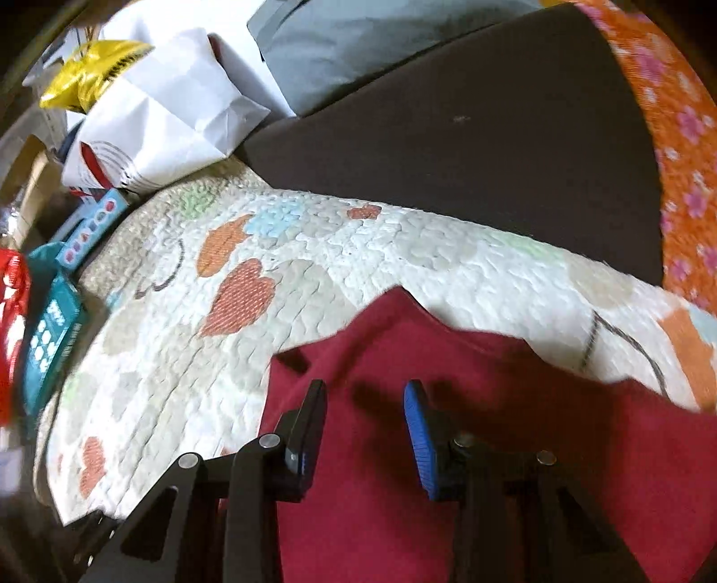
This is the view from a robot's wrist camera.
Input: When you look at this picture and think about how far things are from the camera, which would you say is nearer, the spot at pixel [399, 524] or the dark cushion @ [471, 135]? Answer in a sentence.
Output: The spot at pixel [399, 524] sits closer.
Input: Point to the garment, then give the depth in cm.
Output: [530, 400], 11.6 cm
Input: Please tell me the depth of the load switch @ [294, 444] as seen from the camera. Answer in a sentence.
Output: I'd need a view that shows the load switch, and this one doesn't.
